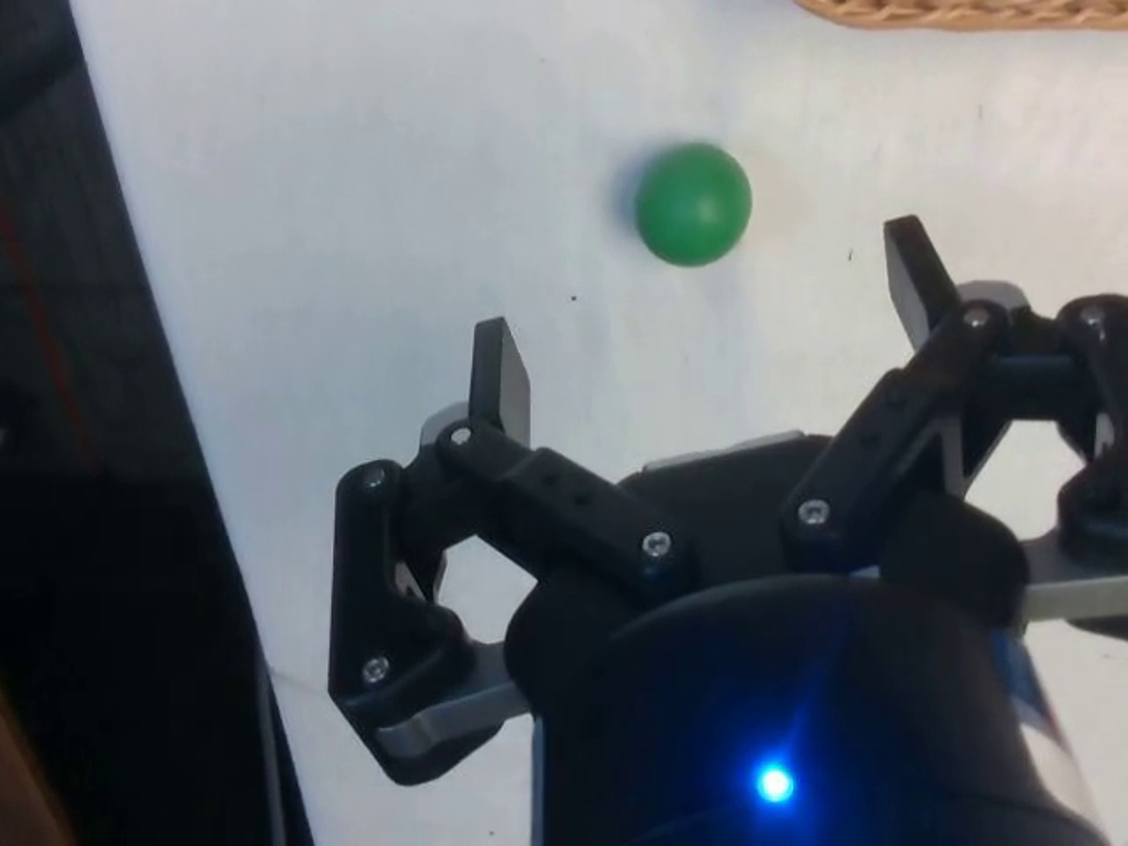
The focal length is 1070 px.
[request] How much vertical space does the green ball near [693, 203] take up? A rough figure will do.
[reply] 39 mm
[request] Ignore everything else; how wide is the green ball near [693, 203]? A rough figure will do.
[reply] 43 mm
